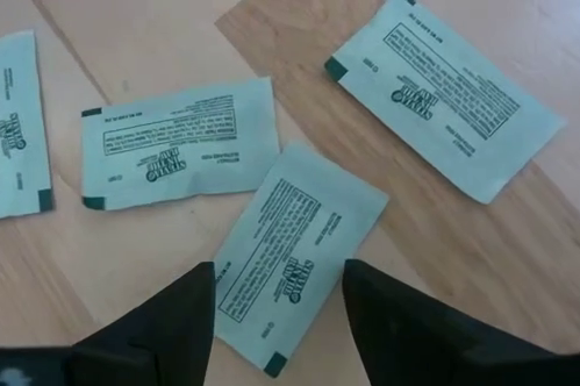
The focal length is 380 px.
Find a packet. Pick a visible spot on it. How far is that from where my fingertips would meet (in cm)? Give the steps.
Where the fingertips would meet: pixel (283, 278), depth: about 11.0 cm
Packet: pixel (314, 209), depth: about 11.3 cm
Ahead = object depth - fingertip depth = 11.3 - 11.0 = 0.3 cm
Right of the fingertips: about 1.0 cm
Down from the fingertips: about -2.0 cm
Straight-line distance = sqrt(ahead^2 + right^2 + down^2) = sqrt(0.3^2 + 1.0^2 + (-2.0)^2) = 2.3 cm
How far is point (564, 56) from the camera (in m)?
0.110
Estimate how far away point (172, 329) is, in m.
0.066
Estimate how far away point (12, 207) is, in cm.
12.2
